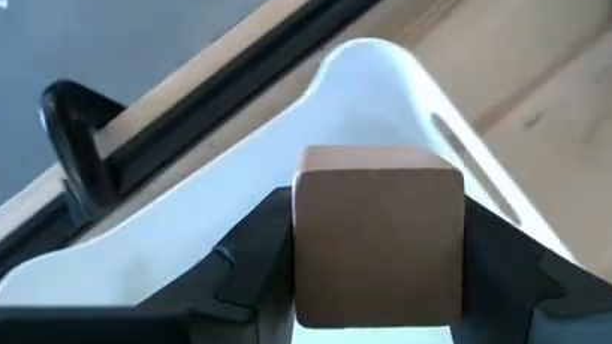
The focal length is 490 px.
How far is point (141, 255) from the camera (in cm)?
25.5
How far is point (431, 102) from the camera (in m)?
0.193
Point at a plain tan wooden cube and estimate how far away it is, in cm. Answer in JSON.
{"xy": [377, 193], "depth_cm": 8.3}
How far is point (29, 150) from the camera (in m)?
1.312
